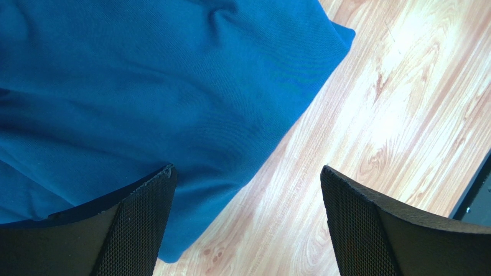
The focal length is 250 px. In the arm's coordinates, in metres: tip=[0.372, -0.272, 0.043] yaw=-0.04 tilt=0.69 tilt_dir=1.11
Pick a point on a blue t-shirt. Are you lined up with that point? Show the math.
Blue t-shirt: pixel (149, 83)
Going straight down, the gripper lands at: (239, 162)
Gap right in the picture ≈ -0.052 m
Gap up in the picture ≈ 0.052 m
Picture right, in the arm's axes = (cos(yaw), sin(yaw)) = (cos(-0.04), sin(-0.04)) = (0.999, -0.040)
Picture up, in the arm's axes = (-sin(yaw), cos(yaw)) = (0.040, 0.999)
Move = gap right * picture right + gap up * picture up = -0.052 * (0.999, -0.040) + 0.052 * (0.040, 0.999) = (-0.050, 0.054) m
Target = tip + move = (0.372, -0.272) + (-0.050, 0.054) = (0.322, -0.218) m
Distance to move = sqrt((-0.050)^2 + 0.054^2) = 0.074 m
Lined up (within 0.02 m)? 0.074 >= 0.02, so no
